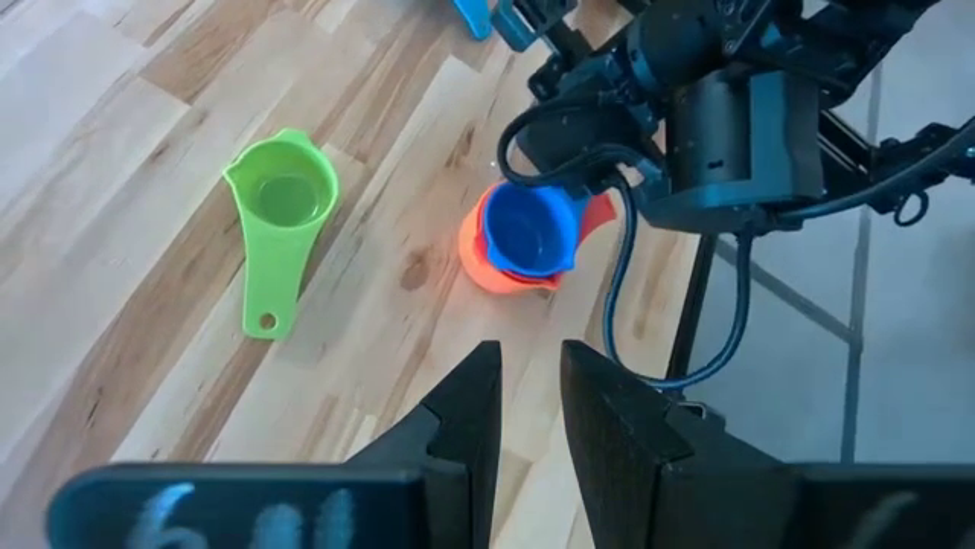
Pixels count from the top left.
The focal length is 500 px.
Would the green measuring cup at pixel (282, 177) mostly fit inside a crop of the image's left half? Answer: yes
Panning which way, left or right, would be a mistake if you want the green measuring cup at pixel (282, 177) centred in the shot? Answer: right
